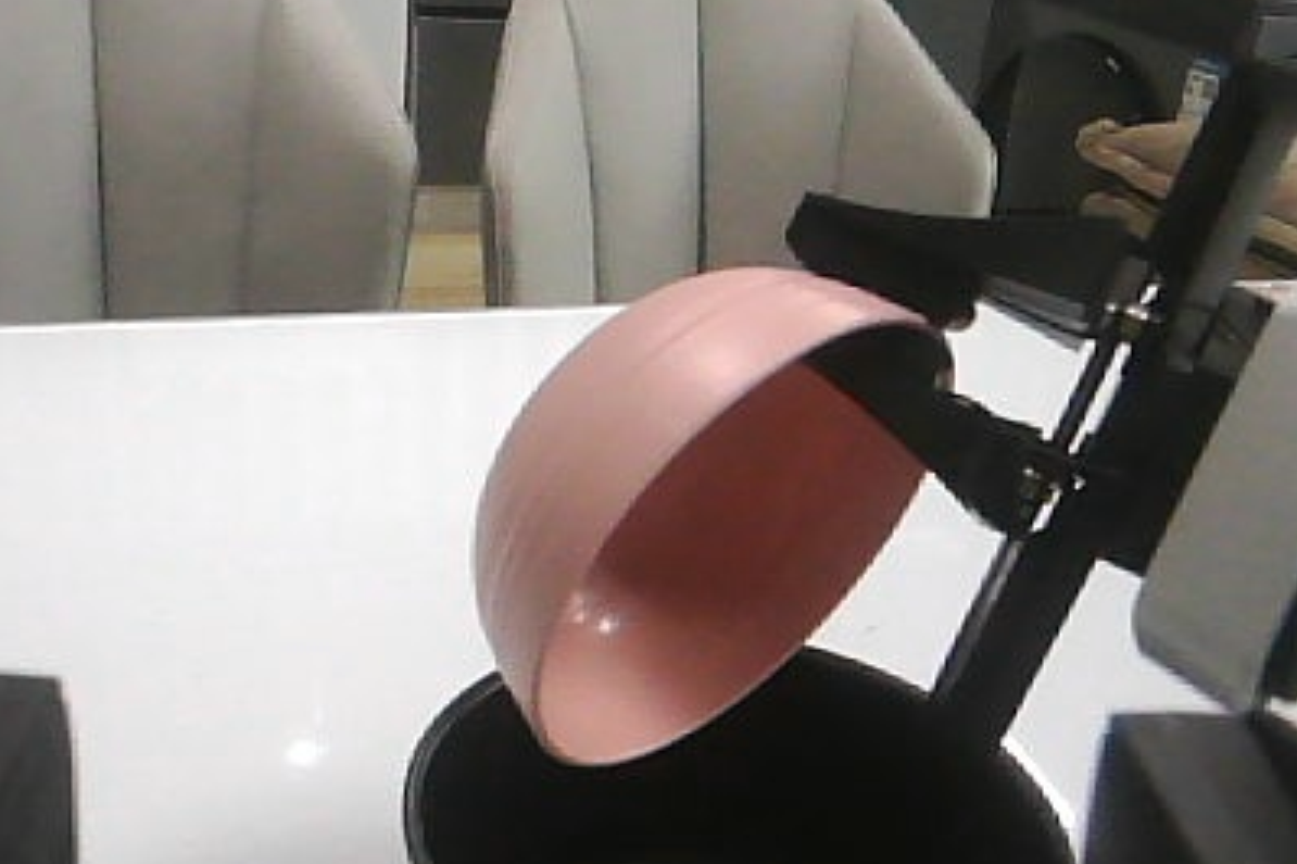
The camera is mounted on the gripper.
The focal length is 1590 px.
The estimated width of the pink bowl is five inches.
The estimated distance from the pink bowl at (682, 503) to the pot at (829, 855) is five inches.
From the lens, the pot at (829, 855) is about nineteen inches away.
